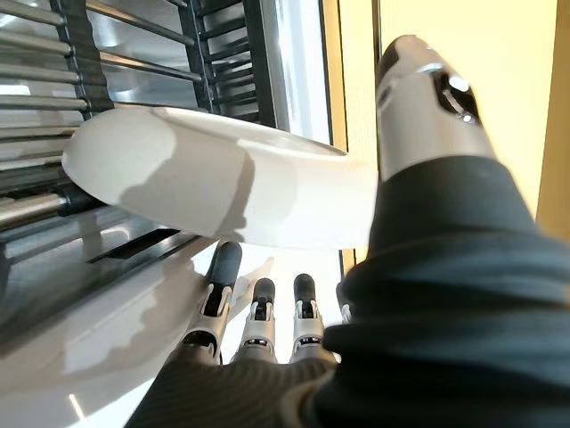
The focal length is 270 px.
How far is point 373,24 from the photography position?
331 mm

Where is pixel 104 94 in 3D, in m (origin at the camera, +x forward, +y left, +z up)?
(0.178, 0.114, 0.078)

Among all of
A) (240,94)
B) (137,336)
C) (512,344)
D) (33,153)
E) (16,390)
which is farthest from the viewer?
(240,94)

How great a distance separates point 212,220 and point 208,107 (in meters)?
0.201

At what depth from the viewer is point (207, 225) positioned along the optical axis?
95 millimetres

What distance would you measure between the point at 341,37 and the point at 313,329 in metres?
0.366

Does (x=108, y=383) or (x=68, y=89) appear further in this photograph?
(x=68, y=89)

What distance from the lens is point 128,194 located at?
9.7 cm

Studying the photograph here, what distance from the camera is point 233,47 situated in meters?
0.245

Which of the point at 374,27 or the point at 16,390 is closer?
the point at 16,390

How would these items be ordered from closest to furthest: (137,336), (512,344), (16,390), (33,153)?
(512,344) < (16,390) < (137,336) < (33,153)

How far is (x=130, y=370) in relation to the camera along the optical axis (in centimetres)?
9.7

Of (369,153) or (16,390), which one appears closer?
(16,390)

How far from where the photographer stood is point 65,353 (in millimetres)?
80

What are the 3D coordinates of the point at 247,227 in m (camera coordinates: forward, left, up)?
(0.096, 0.012, -0.004)

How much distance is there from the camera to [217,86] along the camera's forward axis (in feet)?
0.860

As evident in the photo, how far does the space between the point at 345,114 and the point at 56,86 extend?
31.4 cm

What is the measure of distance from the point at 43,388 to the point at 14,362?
0.44 inches

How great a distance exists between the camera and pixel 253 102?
0.847 ft

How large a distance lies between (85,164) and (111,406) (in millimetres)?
86

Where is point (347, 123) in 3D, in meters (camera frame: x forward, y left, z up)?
(0.383, -0.093, 0.128)

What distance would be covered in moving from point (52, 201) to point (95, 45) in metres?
0.134

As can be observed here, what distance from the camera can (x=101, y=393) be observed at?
0.088m
